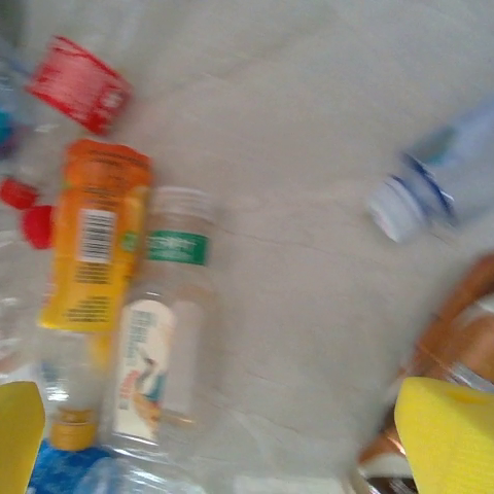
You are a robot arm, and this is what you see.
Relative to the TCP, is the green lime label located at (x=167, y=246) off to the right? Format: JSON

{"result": false}

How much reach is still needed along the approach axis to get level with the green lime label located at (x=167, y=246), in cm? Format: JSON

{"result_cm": 15}

